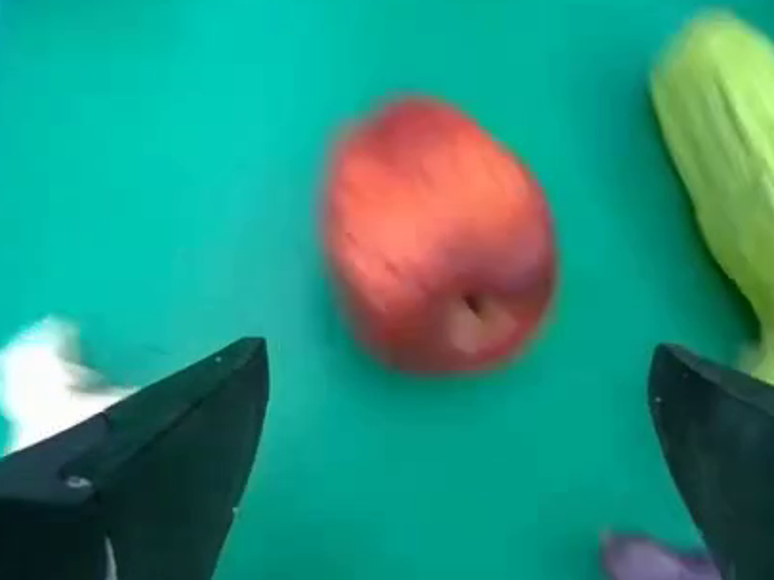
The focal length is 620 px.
Only counting the approach direction, the round red fruit at (439, 231) is forward of the fingertip plane by 0.054m.
